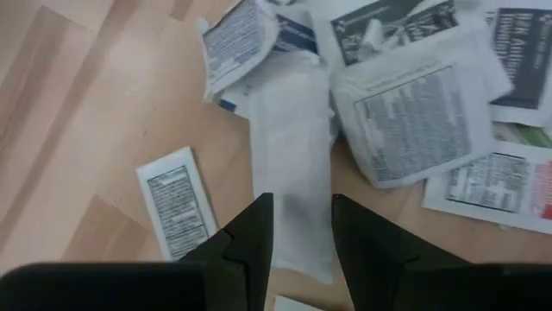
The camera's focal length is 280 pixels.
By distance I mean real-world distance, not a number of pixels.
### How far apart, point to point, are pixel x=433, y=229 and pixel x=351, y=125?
5.4 centimetres.

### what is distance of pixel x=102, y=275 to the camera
3.5 centimetres.

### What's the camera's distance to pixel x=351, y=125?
10.7 centimetres.

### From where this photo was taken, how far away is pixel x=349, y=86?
10.4 centimetres.

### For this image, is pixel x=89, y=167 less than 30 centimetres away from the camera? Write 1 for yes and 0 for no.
1

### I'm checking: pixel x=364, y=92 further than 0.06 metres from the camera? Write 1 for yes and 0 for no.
1

